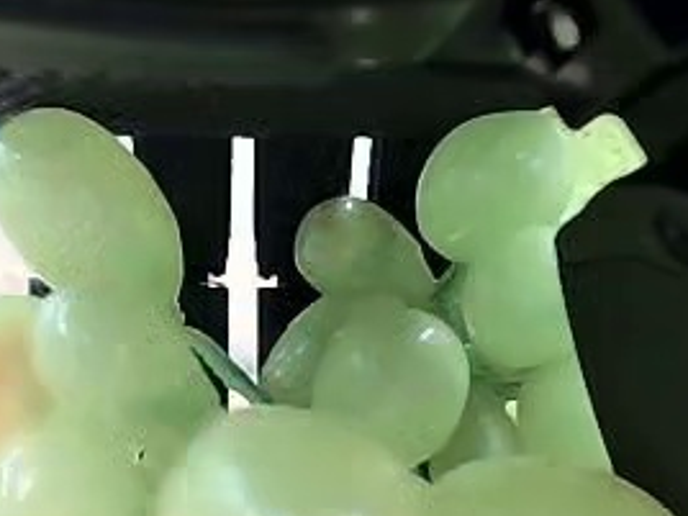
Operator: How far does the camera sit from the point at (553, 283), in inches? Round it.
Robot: Close to 4 inches.
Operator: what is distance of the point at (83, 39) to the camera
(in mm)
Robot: 58 millimeters or so.
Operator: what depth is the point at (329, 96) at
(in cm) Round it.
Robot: The point at (329, 96) sits about 7 centimeters away.
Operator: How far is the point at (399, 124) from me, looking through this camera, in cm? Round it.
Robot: It's about 8 centimeters away.
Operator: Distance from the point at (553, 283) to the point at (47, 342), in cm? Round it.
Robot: Looks like 6 centimeters.
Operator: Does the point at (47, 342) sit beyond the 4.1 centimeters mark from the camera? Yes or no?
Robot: yes
